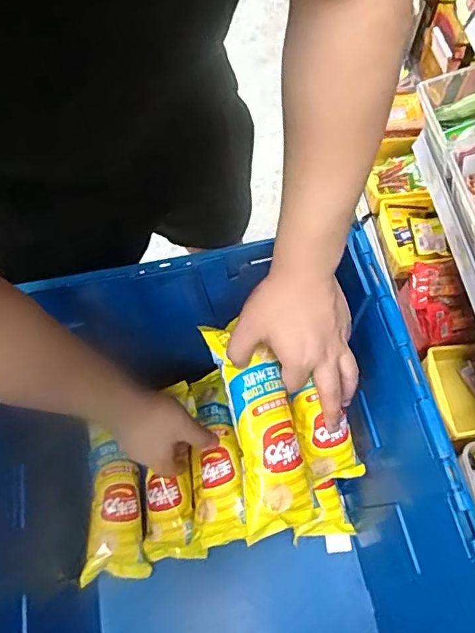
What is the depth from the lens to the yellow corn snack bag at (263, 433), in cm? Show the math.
Edges: (231, 322), (279, 532)
Physical size across the view ~ 20.1 cm
Size in the image = sqrt((279 - 231)**2 + (532 - 322)**2) = 215 px
Focal length ~ 520 px
Depth = focal length * physical size / size in the image = 520 * 20.1 / 215 = 48.6 cm
